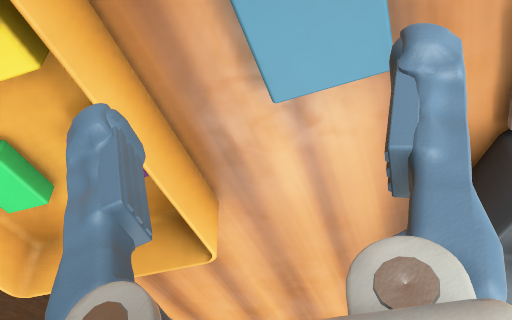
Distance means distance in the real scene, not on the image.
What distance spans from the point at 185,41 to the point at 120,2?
32 millimetres

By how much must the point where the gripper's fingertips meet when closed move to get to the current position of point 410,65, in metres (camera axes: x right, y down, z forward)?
(0.035, -0.003, -0.025)

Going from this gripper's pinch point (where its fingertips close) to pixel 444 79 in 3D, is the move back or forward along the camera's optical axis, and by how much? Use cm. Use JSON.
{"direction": "back", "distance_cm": 2.8}

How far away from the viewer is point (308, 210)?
304 millimetres

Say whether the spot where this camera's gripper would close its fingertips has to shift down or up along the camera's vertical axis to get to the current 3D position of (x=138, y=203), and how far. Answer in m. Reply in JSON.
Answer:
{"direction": "down", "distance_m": 0.028}

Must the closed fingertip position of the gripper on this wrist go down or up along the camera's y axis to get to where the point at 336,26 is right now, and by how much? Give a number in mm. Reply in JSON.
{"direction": "up", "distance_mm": 38}

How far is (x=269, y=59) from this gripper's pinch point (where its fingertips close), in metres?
0.076

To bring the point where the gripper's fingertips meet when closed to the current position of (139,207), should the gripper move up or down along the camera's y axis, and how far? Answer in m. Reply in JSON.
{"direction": "down", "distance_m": 0.029}

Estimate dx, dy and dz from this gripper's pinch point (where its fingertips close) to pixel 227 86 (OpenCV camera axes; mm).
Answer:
(-15, -20, 100)

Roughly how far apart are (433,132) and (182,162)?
17.4 cm

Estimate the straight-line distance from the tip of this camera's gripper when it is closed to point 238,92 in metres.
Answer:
0.105

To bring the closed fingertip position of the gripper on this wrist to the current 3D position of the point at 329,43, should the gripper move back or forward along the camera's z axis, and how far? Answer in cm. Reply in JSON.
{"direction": "forward", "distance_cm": 6.6}

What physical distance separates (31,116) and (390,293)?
0.221m

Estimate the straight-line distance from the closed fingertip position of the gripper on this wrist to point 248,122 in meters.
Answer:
0.119

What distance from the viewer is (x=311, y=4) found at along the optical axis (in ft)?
0.570

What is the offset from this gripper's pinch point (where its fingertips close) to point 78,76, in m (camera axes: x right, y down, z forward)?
(-0.066, -0.013, 0.039)

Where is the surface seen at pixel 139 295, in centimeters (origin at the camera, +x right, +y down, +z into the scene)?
(-2.0, 2.4, 7.5)

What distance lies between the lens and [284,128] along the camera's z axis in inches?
9.64

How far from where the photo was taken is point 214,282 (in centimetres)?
38.1

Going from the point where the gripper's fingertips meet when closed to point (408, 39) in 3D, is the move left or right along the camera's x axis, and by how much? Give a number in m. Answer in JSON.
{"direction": "right", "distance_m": 0.035}
